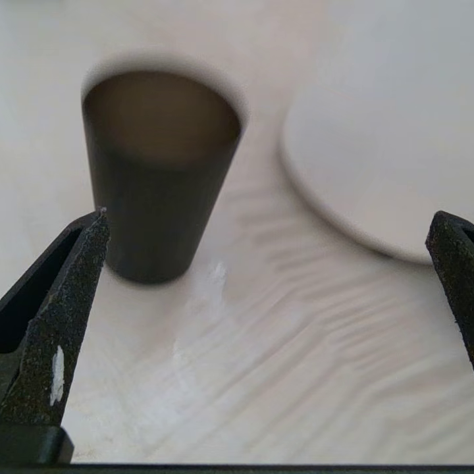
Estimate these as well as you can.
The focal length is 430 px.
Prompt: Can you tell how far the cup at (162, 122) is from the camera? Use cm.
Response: 22.6 centimeters

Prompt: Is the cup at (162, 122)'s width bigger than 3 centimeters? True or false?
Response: true

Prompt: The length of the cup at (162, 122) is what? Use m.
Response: 0.126 meters

